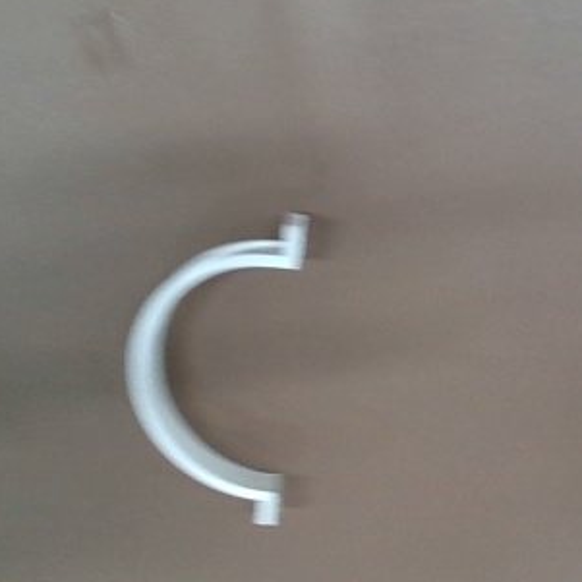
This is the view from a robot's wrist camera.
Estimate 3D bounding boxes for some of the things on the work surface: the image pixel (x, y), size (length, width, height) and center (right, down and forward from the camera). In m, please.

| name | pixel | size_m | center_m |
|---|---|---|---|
| white curved plastic part | [157, 412] | [0.196, 0.101, 0.020] | [-0.047, 0.045, 0.461] |

